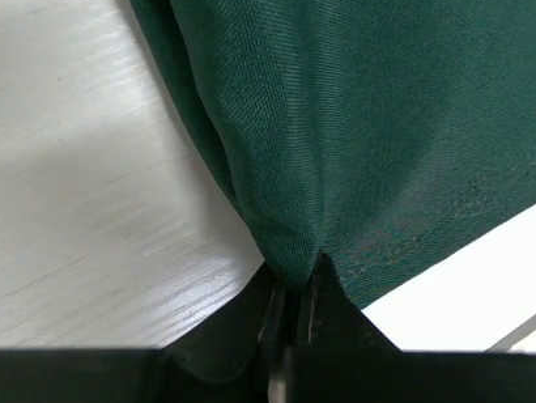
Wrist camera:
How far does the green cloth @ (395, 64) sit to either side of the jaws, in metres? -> right: 0.024
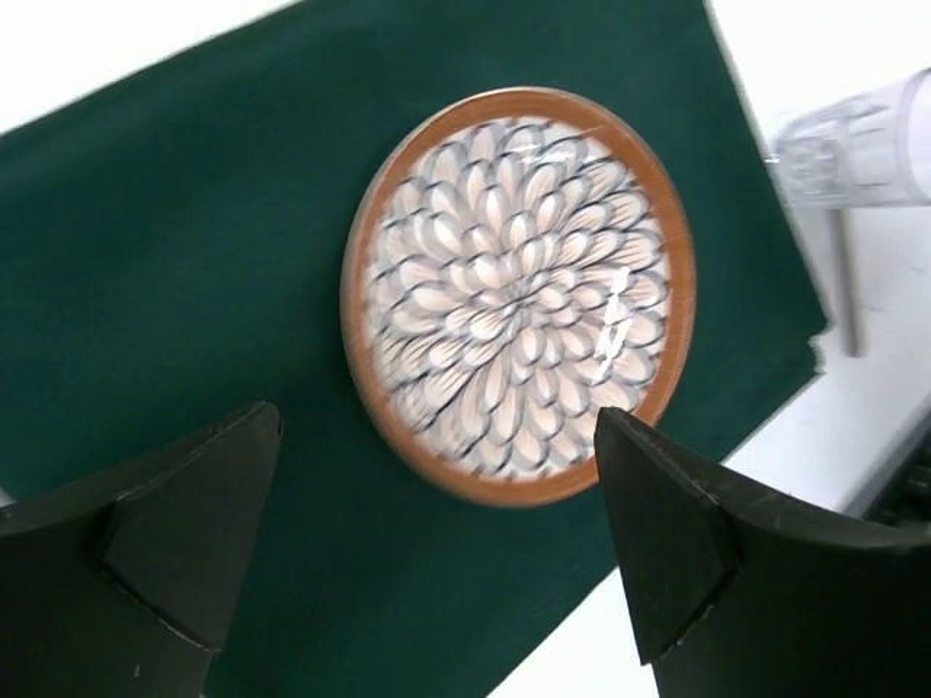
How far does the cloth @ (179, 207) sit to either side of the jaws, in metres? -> left: 0.111
